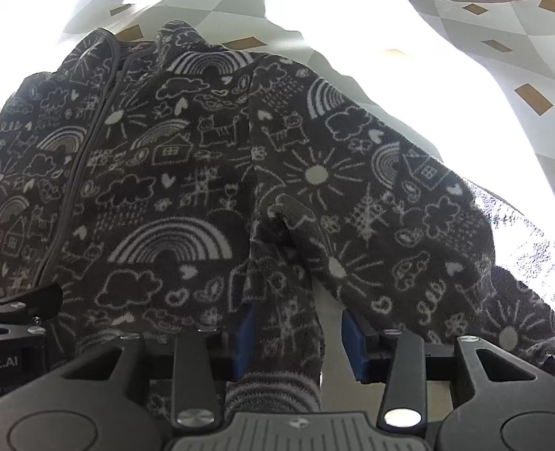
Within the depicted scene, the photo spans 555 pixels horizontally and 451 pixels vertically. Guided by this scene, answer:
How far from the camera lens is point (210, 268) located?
0.213m

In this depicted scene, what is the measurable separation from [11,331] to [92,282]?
0.122 m

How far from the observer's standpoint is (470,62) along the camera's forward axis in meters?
0.328

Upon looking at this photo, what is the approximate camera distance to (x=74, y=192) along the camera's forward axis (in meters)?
0.240

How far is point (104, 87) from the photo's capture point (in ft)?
0.946

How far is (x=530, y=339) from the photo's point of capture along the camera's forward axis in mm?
178

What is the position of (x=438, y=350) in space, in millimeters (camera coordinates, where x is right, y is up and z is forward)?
(44, -34, 86)

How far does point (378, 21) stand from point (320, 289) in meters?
0.417

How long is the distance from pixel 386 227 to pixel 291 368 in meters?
0.108

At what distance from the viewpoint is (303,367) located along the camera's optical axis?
160 millimetres

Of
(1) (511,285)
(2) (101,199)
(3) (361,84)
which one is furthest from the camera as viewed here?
(3) (361,84)

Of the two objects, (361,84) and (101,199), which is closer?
(101,199)

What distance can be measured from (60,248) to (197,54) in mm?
200

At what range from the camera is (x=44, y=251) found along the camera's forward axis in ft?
0.714

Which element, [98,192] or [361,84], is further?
[361,84]

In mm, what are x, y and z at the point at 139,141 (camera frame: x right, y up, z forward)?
(-110, 66, 261)

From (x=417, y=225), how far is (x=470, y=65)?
24.1cm

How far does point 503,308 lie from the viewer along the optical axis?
19.1cm

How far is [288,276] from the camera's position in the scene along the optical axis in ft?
0.608

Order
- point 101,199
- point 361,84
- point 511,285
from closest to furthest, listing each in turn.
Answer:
point 511,285, point 101,199, point 361,84

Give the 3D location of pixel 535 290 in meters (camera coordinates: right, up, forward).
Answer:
(0.176, -0.044, 0.192)

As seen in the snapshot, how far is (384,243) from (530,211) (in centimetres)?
13.6

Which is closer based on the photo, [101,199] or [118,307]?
[118,307]
